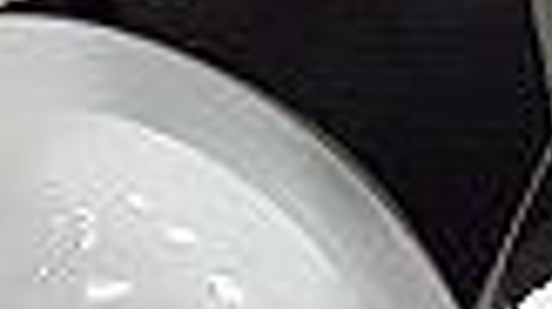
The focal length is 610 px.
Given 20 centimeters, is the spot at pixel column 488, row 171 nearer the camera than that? No
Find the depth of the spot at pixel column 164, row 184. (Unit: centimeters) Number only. 17.3
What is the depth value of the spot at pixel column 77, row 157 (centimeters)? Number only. 17.5
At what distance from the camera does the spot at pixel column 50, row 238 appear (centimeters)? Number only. 17.5
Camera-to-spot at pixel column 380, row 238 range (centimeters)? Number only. 15.3
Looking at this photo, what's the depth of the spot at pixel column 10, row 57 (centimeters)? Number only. 16.6
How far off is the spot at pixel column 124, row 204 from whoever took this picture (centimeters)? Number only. 17.5
